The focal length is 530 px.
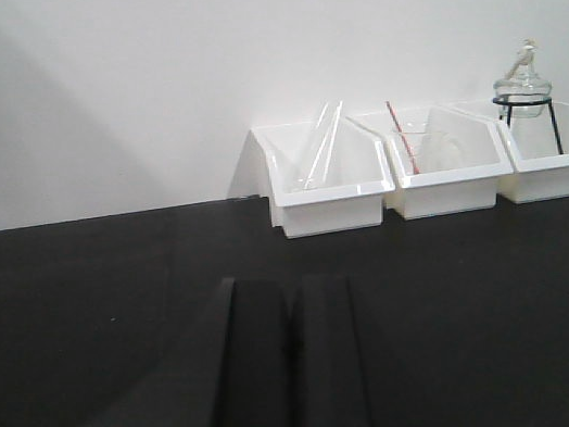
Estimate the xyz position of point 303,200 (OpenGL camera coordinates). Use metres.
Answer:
(0.023, 0.016, -0.651)

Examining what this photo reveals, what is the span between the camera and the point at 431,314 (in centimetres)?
49.6

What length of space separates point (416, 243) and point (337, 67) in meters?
0.338

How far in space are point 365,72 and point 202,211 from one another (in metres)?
0.340

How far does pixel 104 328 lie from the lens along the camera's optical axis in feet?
1.732

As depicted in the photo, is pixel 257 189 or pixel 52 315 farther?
pixel 257 189

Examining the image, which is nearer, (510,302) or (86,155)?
(510,302)

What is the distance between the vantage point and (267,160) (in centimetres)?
67.2

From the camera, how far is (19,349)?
0.505 meters

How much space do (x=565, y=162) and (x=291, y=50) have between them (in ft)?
1.369

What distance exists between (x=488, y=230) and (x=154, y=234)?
1.442ft

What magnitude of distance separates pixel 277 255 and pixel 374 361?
560 millimetres

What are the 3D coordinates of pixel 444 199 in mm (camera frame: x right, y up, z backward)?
(212, 19, -705)

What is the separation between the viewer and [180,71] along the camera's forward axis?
79.5cm

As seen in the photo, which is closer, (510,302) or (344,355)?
(344,355)

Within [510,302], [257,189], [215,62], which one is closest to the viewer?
[510,302]

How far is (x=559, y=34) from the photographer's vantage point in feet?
2.875

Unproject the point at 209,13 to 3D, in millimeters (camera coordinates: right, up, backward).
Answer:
(-111, 295, -776)

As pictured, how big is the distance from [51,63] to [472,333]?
65.9 cm

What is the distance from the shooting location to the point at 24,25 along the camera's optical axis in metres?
0.741

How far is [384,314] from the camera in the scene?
0.503m

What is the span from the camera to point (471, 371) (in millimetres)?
418

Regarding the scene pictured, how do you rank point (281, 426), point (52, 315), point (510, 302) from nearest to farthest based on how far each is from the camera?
point (281, 426) → point (510, 302) → point (52, 315)
